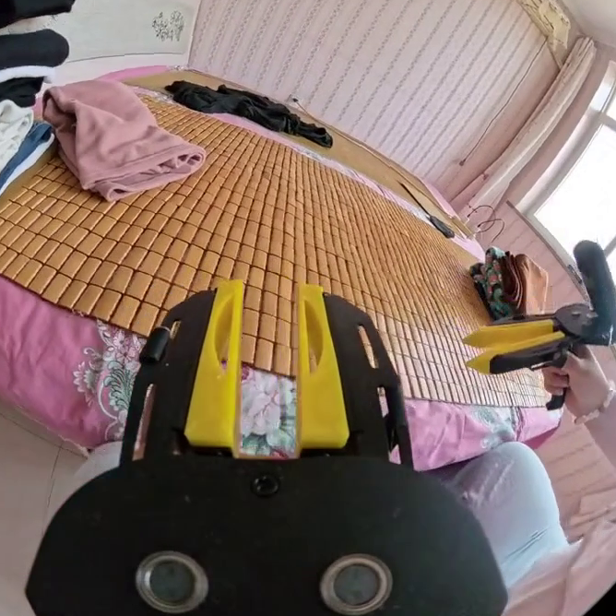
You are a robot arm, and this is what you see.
Tell me the distance from the viewpoint to the bamboo mat @ (310, 217). I need it in m.
Somewhere near 0.59 m.

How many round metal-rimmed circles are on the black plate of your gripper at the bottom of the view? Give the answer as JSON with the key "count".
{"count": 2}

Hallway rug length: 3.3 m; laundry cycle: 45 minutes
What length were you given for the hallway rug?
The hallway rug is 3.3 m long.

What's the z-distance of the point @ (116, 142) from the camera (m)?
About 0.31 m from the camera.

What distance is the spot at pixel (137, 334) from the camera at (m)?
Depth: 0.25 m.

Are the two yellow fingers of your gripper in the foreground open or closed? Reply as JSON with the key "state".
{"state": "open"}

i need the depth for the spot at pixel (420, 458)
I need it in m.
Looks like 0.36 m.

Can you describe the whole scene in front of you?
I'm looking at a bed with pink floral bedding, covered by a mat of small tan tiles, with several pieces of clothing lying on it. A person beside the bed is holding another gripper with yellow fingers on the right. The walls have pinkish patterned wallpaper, and a bright window is on the right.

